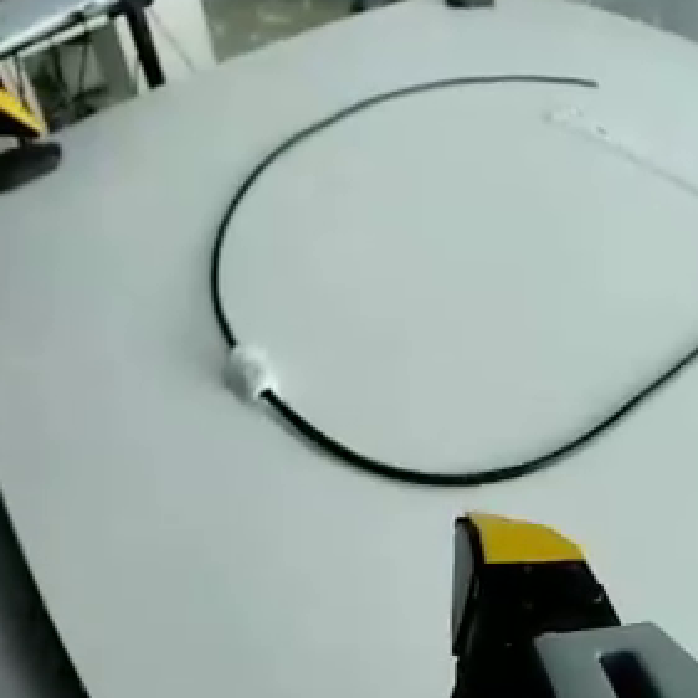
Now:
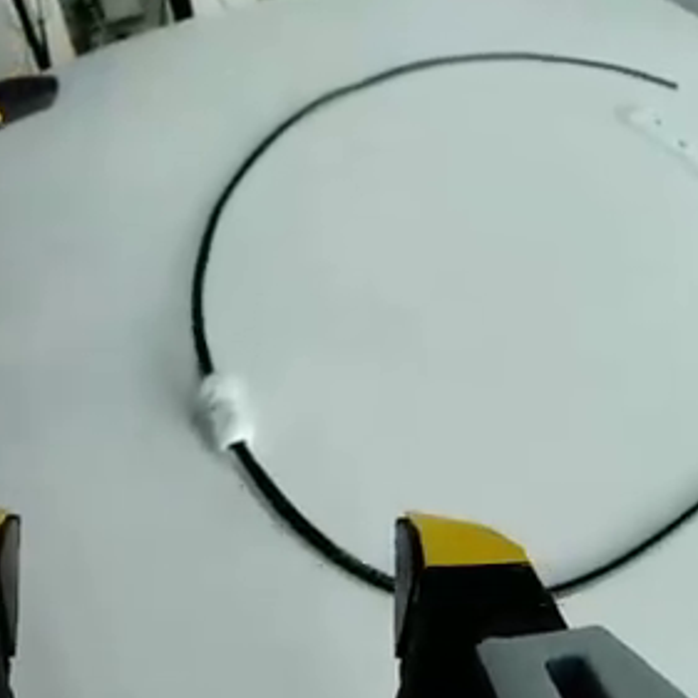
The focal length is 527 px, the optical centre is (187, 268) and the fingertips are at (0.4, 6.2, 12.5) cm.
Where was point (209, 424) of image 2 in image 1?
[242, 381]
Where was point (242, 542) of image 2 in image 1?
[278, 468]
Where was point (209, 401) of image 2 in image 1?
[240, 362]
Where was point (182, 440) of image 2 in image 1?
[218, 395]
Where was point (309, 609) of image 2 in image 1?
[346, 507]
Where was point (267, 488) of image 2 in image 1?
[296, 421]
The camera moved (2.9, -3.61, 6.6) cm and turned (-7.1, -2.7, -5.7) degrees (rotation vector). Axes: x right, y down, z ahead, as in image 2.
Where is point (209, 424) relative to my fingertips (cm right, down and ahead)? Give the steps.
Match in image 1: (242, 381)
Lens distortion: small
Without the rotation = (242, 381) rotated by (7.1, 2.7, 5.7) degrees = (258, 321)
Disparity in y = 321 - 424 = -103 px
Pixels from centre = 321 - 268 = 53 px
Depth = (focal length * move down - pixels from centre * move ahead) / disparity = (527 * (-3.61) - 53 * 6.6) / (-103) = (-1902.47 - 349.8) / (-103) = -2252.27 / (-103) = 21.9 cm
Right of the camera ≈ 0.9 cm
Down from the camera ≈ 6.7 cm
Offset = (right, down, depth) - fingertips = (0.9, 6.7, 21.9) - (0.4, 6.2, 12.5) = (0.5, 0.5, 9.4) cm
Is that point where the fingertips would close? no
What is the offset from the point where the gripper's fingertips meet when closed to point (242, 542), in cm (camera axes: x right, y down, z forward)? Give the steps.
Match in image 1: (278, 468)
Lens distortion: too large to triangulate
Estimated depth ≈ 18.4 cm
Right of the camera ≈ 2.1 cm
Down from the camera ≈ 10.7 cm
Offset = (right, down, depth) - fingertips = (2.1, 10.7, 18.4) - (0.4, 6.2, 12.5) = (1.7, 4.5, 5.9) cm
Is that point where the fingertips would close? no
